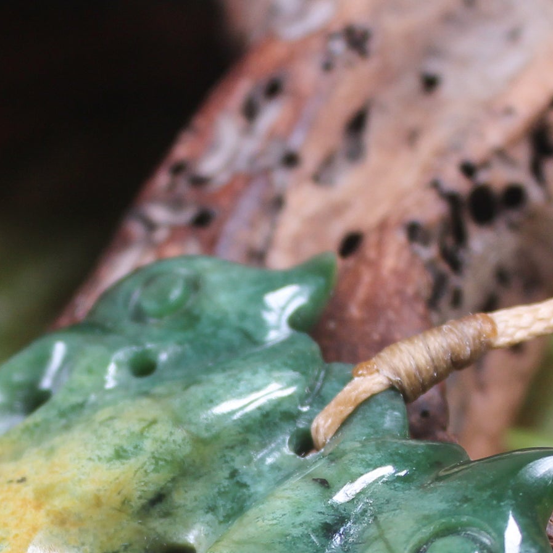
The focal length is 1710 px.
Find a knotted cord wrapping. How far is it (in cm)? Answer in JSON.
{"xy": [410, 368], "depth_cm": 12.5}
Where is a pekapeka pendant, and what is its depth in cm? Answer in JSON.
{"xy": [205, 552], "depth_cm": 11.9}
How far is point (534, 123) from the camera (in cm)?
15.4
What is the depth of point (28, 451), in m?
0.13
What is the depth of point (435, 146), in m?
0.15
